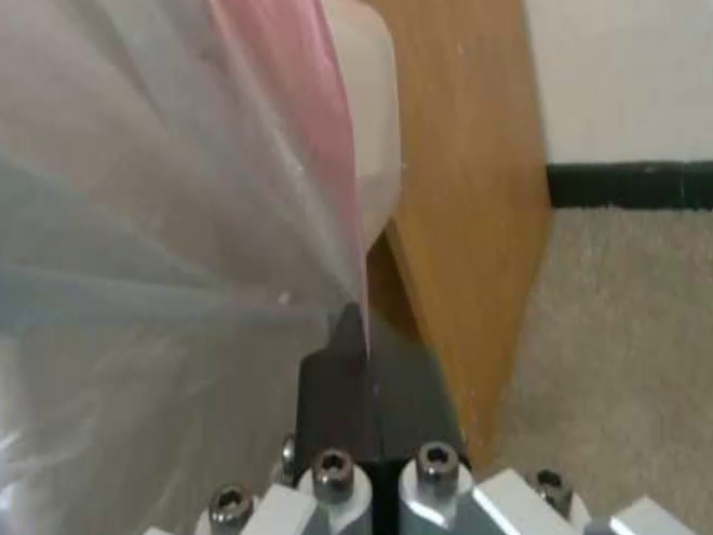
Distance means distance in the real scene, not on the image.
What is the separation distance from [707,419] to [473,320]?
23.4cm

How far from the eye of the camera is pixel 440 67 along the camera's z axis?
0.496m

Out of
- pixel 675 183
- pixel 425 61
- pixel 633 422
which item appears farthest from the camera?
pixel 675 183

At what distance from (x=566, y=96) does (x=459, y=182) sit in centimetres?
25.3

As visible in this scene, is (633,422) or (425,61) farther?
(633,422)

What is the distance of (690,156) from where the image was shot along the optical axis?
66.1 cm

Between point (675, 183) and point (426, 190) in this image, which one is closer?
point (426, 190)

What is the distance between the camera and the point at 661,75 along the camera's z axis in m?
0.628

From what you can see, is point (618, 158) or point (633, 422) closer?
point (633, 422)

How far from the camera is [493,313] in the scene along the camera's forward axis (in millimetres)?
606

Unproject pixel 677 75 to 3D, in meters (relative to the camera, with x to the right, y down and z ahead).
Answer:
(0.364, -0.164, 0.620)

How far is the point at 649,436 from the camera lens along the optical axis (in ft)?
1.788

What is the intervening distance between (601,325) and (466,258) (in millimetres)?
200

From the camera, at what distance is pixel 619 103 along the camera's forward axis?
670mm

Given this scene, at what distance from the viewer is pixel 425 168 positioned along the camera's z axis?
0.481 meters

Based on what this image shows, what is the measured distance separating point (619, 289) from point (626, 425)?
0.141 m

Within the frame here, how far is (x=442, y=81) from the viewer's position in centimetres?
50.0

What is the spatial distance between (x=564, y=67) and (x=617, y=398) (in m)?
0.309

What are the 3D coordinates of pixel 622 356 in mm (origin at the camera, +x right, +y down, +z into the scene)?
(296, 74, 601)

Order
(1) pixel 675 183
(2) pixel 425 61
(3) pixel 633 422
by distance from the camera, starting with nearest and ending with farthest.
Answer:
(2) pixel 425 61, (3) pixel 633 422, (1) pixel 675 183

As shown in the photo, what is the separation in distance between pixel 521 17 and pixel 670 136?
21.2cm

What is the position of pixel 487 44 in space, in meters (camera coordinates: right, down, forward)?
(0.141, -0.181, 0.580)

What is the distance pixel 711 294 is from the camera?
0.600 metres
